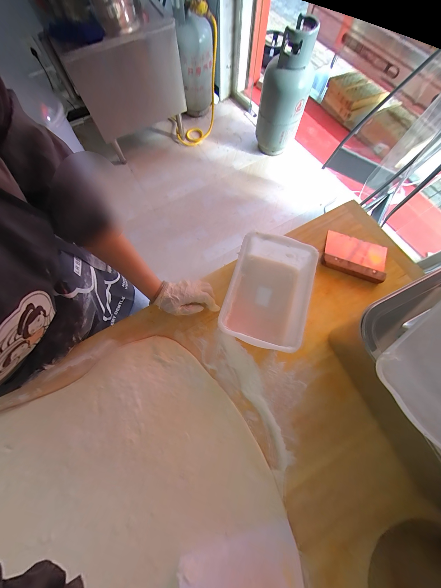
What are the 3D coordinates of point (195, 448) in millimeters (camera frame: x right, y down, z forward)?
(-48, 290, 380)

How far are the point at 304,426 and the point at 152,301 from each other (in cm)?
39.9

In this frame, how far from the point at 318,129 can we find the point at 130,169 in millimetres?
1624

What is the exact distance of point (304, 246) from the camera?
0.418 meters

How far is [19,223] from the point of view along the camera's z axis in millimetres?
203

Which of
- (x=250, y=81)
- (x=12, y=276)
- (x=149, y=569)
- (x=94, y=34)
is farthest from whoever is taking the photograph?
(x=250, y=81)

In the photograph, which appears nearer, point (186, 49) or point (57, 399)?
point (57, 399)

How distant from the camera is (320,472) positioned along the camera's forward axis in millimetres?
370

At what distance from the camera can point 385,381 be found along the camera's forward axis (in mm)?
268

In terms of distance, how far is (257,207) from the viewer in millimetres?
1514

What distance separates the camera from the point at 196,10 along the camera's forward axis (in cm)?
120.7

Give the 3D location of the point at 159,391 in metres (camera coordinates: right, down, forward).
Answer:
(-0.123, 0.196, 0.407)

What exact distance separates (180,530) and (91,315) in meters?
0.427

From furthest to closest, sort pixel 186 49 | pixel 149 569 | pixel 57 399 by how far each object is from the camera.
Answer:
pixel 186 49 > pixel 57 399 > pixel 149 569

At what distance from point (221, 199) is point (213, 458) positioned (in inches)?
60.38

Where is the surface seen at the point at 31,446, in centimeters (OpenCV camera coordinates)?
(-35.8, 28.8, 38.2)

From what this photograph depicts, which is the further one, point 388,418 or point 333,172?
point 333,172

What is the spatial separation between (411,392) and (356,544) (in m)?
0.305

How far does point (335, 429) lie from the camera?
1.286ft

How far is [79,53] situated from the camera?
1.122 metres

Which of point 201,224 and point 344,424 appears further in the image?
point 201,224

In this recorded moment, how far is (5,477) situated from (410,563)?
676mm

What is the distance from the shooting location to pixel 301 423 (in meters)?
0.398
